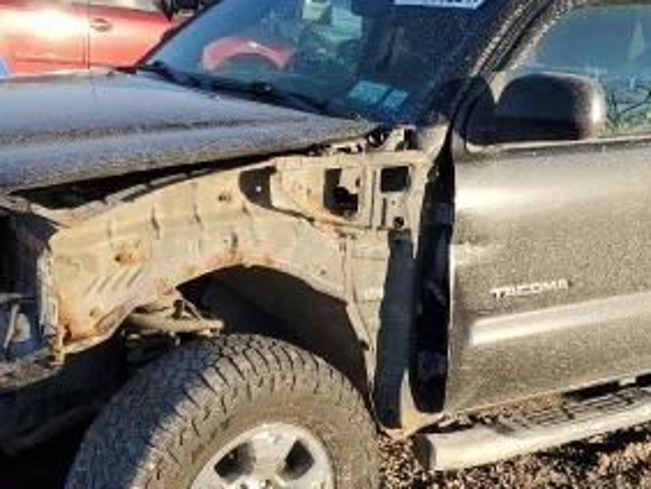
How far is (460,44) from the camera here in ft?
12.8

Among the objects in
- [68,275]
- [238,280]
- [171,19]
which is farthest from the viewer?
[171,19]

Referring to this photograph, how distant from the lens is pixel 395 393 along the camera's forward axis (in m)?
3.79

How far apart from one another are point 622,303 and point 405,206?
3.35ft

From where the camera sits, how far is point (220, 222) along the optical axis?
130 inches

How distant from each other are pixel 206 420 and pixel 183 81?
5.33 ft

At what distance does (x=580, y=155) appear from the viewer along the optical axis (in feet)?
13.1

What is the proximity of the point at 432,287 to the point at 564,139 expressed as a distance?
0.64 meters

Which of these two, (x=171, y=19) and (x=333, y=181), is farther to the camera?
(x=171, y=19)

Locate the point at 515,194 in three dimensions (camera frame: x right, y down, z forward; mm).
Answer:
(590, -153, 3811)

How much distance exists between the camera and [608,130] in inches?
164

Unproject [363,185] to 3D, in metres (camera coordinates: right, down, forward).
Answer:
(0.11, -0.17, 3.53)

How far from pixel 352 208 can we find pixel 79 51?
6562mm

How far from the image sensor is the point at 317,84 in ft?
13.5

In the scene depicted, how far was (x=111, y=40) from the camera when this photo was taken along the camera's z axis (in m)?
9.85

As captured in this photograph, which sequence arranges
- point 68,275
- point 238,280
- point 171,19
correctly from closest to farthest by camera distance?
point 68,275 → point 238,280 → point 171,19

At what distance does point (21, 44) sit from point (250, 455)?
21.6 ft

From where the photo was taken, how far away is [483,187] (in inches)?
147

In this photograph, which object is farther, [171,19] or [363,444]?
[171,19]

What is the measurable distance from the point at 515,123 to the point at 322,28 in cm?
89

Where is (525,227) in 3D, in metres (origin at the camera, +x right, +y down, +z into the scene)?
(0.62, -0.05, 3.84)

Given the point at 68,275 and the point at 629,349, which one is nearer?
the point at 68,275

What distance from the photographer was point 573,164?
397 centimetres
